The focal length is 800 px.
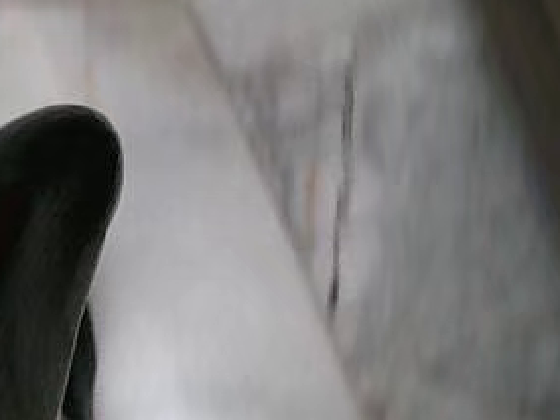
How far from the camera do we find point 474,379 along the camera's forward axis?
2.399 ft

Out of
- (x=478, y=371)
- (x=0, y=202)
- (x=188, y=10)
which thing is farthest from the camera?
(x=478, y=371)

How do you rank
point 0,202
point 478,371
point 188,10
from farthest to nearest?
point 478,371
point 188,10
point 0,202

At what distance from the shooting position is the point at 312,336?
0.695 meters

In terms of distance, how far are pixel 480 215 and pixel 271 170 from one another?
0.630 ft

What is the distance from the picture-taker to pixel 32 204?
0.075 metres

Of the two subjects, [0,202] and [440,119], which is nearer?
[0,202]

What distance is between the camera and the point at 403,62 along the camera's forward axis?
692mm

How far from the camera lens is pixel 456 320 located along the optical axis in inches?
28.43

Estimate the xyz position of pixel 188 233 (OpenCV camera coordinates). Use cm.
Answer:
(-7.7, 1.9, 66.6)

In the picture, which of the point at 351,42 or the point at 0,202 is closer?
the point at 0,202

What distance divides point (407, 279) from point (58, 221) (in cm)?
64.7

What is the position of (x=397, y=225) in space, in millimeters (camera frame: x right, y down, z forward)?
(101, 13, 704)

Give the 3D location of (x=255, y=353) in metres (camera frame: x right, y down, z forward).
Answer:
(-0.022, 0.120, 0.685)

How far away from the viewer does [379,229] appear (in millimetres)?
700

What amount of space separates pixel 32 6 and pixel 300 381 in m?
0.385

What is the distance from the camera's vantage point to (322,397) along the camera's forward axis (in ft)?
2.303

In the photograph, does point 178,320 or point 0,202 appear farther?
point 178,320

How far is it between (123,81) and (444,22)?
0.930 feet

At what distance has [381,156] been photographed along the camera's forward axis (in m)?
0.695

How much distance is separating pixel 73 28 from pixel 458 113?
33.8 centimetres

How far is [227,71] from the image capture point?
0.663 m
